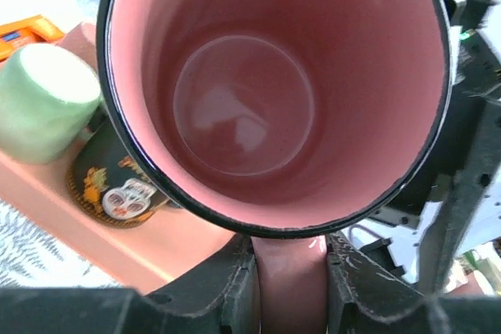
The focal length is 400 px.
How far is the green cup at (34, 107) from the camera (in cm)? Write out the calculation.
Physical size ~ 11.2 cm
Edges: (4, 149), (74, 55)
Apparent size = sqrt((74 - 4)**2 + (149 - 55)**2) = 117 px
Distance from the camera = focal length * physical size / apparent size = 400 * 11.2 / 117 = 38.3 cm
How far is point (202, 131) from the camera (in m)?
0.16
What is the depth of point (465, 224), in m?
0.21
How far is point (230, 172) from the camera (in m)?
0.16
